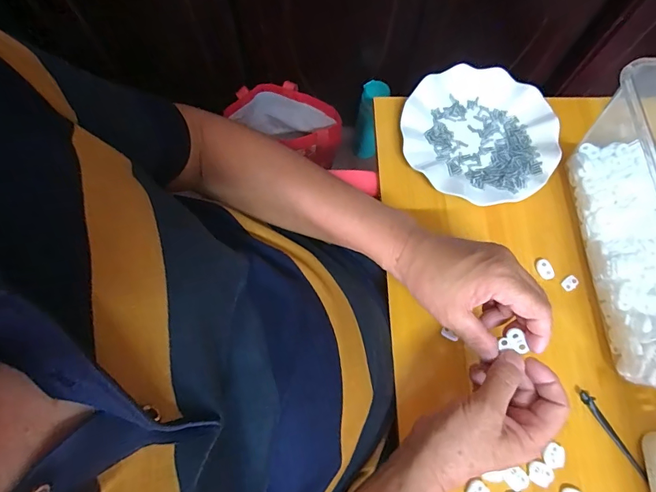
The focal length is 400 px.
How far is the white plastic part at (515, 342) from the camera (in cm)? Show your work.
Endpoints: (497, 344), (527, 344)
True size: about 2.6 cm
Size in pixels = 527 - 497 = 30 px
Depth = focal length * true size / size in pixels = 400 * 2.6 / 30 = 34.7 cm
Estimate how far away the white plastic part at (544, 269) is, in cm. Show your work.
Endpoints: (539, 258), (550, 279)
True size: about 2.6 cm
Size in pixels = sqrt((550 - 539)^2 + (279 - 258)^2) = 24 px
Depth = focal length * true size / size in pixels = 400 * 2.6 / 24 = 43.3 cm
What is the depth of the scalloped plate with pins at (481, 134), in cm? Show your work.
Endpoints: (400, 130), (560, 130)
True size: about 19.2 cm
Size in pixels = 560 - 400 = 160 px
Depth = focal length * true size / size in pixels = 400 * 19.2 / 160 = 48.0 cm
